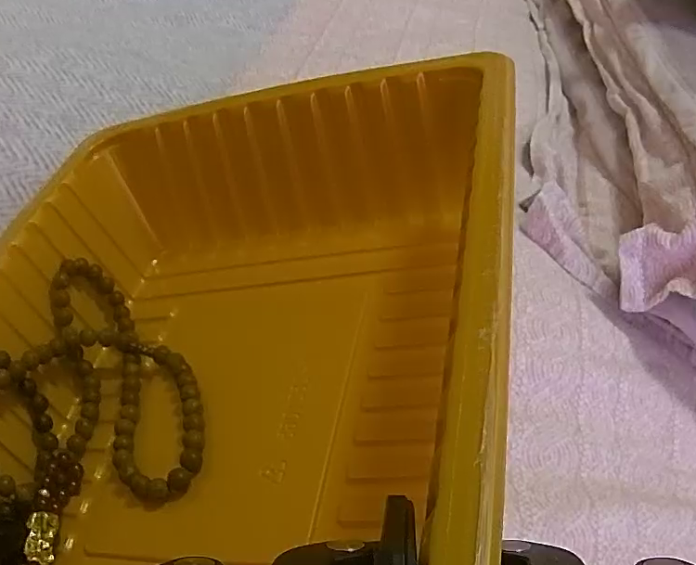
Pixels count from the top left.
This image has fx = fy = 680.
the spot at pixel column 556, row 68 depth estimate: 68.6 centimeters.
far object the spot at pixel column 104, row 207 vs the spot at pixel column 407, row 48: The spot at pixel column 407, row 48.
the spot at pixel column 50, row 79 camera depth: 38.3 centimeters.
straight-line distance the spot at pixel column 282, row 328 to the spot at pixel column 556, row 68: 54.8 centimeters.
